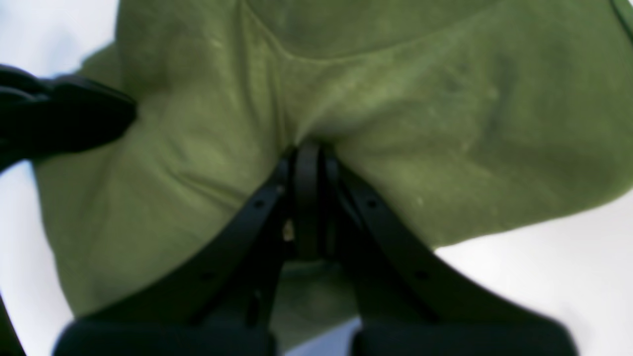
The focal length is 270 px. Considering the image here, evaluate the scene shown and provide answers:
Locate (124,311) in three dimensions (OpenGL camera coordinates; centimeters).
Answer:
(-3.5, -2.4, -4.9)

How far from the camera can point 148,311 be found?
49mm

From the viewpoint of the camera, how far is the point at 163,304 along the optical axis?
0.166ft

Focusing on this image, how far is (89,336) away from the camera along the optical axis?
0.04m

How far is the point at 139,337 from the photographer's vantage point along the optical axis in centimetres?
3.6

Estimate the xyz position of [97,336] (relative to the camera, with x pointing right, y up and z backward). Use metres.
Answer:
(-0.030, -0.022, -0.037)

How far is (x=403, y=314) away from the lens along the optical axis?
57mm

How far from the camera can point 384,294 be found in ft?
0.22

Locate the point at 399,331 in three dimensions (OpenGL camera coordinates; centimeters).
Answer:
(1.2, -2.1, -3.8)

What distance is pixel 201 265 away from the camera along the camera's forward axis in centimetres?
6.1

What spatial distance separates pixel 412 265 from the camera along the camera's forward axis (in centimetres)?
6.0

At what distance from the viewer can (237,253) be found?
0.06 metres
